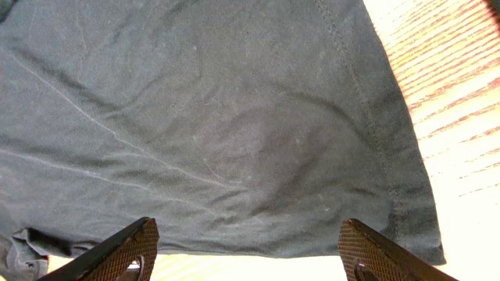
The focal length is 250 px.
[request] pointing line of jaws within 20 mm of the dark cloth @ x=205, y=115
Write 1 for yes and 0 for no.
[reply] 0
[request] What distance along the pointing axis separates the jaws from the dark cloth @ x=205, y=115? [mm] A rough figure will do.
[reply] 105
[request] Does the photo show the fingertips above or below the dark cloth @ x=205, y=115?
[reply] below
